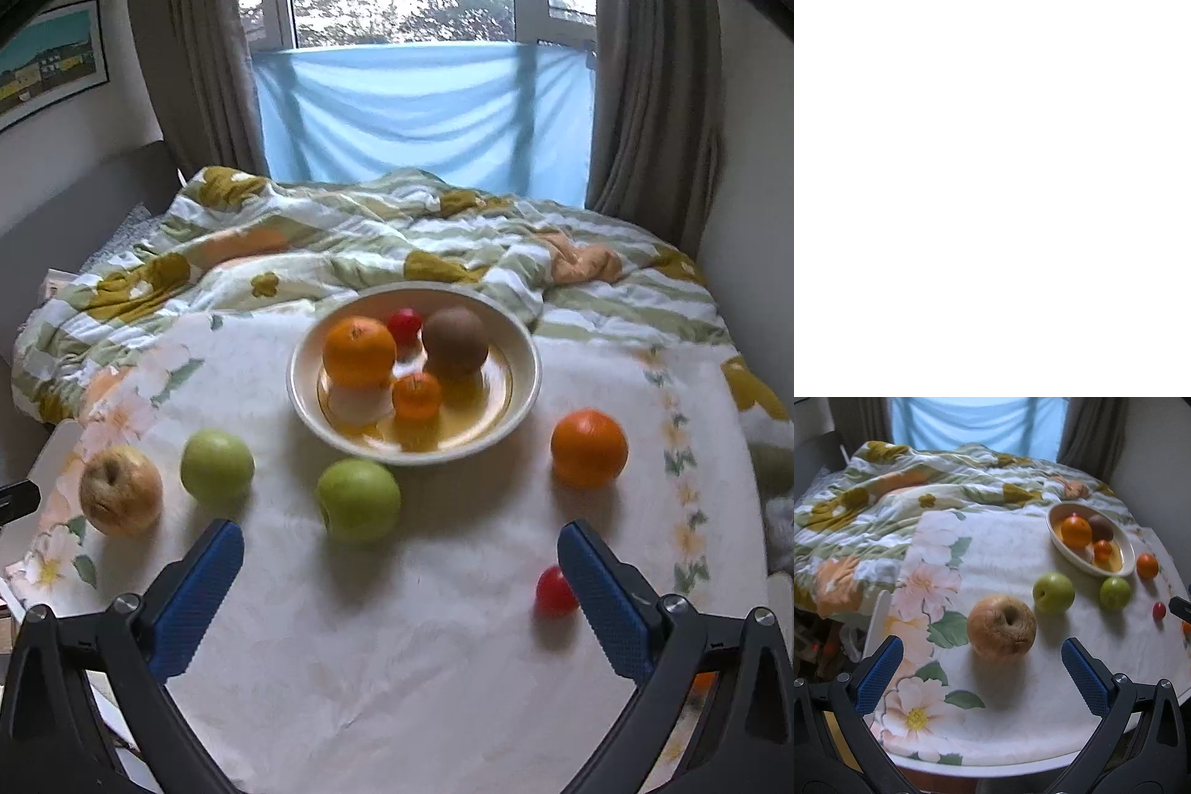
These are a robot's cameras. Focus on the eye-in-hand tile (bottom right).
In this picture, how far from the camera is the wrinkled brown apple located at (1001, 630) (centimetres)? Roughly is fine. The depth of the wrinkled brown apple located at (1001, 630) is 17 centimetres.
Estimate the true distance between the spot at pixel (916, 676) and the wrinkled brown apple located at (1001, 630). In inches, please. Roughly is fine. The estimated distance from the wrinkled brown apple located at (1001, 630) to the spot at pixel (916, 676) is 5 inches.
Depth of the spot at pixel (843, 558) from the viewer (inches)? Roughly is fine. Relative to the camera, the spot at pixel (843, 558) sits at a depth of 19 inches.
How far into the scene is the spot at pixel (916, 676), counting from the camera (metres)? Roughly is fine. Looking through the camera, the spot at pixel (916, 676) is about 0.19 metres away.
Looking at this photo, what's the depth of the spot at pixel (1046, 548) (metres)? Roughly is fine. The spot at pixel (1046, 548) is at a depth of 0.31 metres.
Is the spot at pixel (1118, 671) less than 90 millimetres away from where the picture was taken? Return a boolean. false
